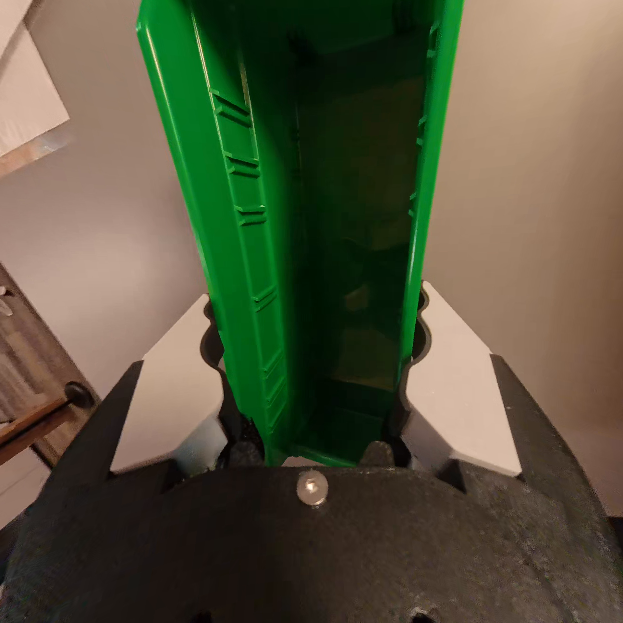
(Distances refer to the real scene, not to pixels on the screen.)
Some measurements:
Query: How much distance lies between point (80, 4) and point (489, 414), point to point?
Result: Looks like 33.1 centimetres.
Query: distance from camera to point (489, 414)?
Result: Close to 6.8 centimetres.
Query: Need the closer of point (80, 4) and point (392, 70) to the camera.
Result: Point (392, 70), I think.
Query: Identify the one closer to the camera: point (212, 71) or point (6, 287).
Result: Should be point (212, 71).
